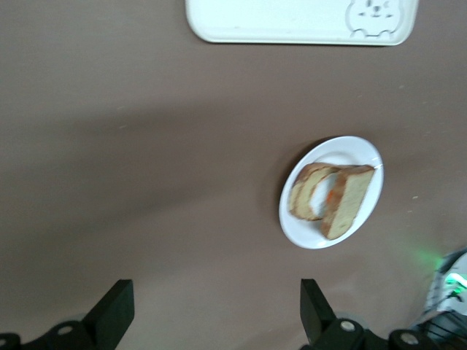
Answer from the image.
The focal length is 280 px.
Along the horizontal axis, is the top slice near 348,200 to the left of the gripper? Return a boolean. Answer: false
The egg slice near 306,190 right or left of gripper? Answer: right
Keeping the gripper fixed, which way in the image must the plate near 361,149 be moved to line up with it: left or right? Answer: left
